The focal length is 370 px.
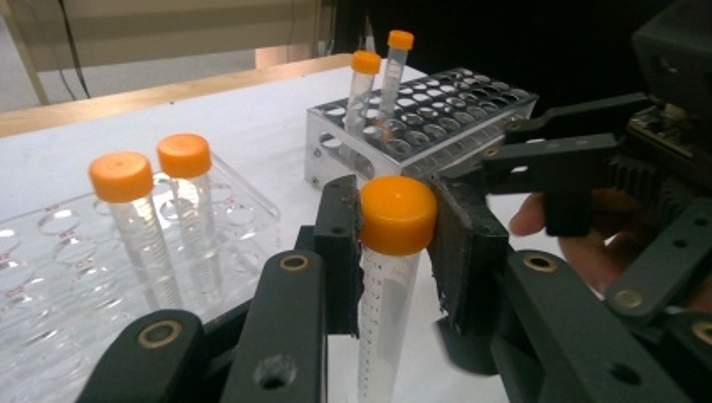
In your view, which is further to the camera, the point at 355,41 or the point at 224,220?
the point at 355,41

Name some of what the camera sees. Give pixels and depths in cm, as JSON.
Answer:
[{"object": "orange-capped tube", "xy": [387, 284], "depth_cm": 10.5}]

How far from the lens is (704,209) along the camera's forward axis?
104mm

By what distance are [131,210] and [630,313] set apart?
0.552 feet

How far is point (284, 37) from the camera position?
171.9 cm

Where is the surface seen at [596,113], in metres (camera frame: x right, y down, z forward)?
(0.100, -0.036, 0.149)

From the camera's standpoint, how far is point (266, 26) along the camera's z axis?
1.64m

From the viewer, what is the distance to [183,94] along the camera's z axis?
50.1 cm

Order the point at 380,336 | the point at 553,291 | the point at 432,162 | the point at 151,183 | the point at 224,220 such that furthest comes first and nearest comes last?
1. the point at 432,162
2. the point at 224,220
3. the point at 151,183
4. the point at 380,336
5. the point at 553,291

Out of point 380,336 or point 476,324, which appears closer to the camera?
point 476,324

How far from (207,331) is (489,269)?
0.186 ft

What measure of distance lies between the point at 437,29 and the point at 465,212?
4.448 ft

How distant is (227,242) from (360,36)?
1.53m

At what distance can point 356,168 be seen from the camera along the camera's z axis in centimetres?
29.6

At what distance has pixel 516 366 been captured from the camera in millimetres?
68

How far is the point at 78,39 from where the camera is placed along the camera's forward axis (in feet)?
4.09

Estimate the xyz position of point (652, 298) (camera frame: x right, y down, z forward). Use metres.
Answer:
(0.076, 0.025, 0.092)

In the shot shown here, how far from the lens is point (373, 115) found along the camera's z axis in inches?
12.20
